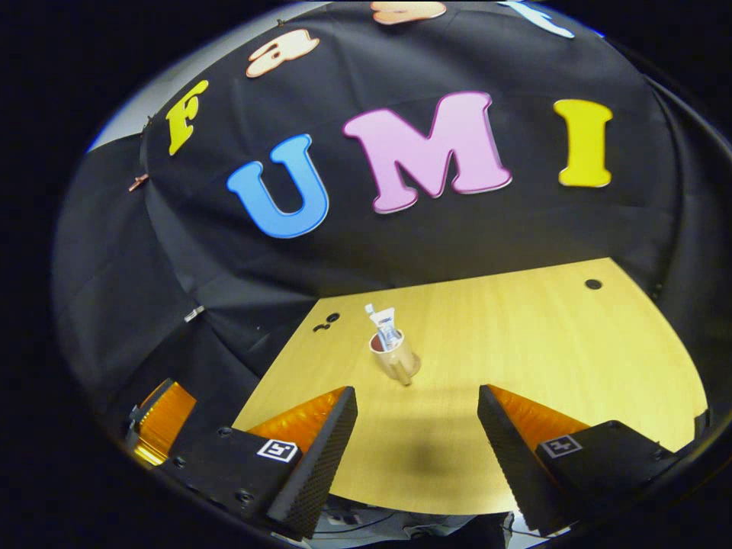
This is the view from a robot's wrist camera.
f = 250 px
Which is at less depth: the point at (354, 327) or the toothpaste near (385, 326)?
the toothpaste near (385, 326)
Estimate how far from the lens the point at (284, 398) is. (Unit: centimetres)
about 57.6 centimetres
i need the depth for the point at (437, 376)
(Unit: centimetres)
about 48.5 centimetres
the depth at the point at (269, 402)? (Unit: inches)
about 22.6 inches
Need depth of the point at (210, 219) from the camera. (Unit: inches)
about 30.1 inches
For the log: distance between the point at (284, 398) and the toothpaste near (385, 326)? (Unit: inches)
about 15.9 inches
